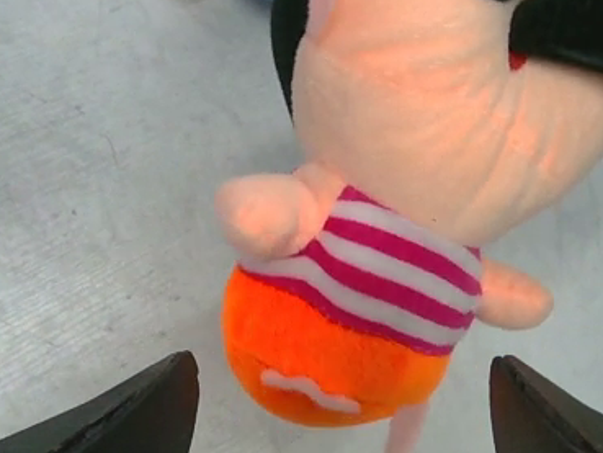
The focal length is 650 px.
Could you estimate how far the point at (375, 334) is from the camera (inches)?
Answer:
6.9 in.
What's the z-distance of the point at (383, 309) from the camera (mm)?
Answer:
174 mm.
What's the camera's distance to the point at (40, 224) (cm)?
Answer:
32.6 cm.
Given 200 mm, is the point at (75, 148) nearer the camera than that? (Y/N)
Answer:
N.
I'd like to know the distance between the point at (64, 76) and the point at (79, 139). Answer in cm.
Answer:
3.4 cm.
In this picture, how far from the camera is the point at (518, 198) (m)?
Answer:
0.176 m.
